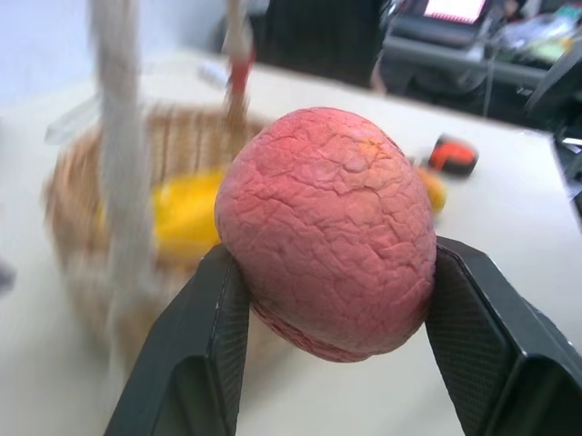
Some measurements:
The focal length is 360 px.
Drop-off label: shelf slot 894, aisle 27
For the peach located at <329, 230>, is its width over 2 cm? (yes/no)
Yes.
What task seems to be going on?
Gripping and moving a round object
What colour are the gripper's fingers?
Black
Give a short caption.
Gripper holding a wrinkled pinkish fruit above a table
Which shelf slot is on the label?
The label gives shelf slot 894.
